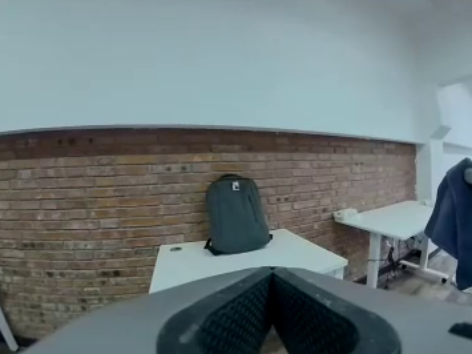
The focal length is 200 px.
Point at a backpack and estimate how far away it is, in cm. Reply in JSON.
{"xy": [234, 208], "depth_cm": 100.3}
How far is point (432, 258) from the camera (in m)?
1.927
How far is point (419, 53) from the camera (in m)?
1.963
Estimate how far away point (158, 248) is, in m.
1.038
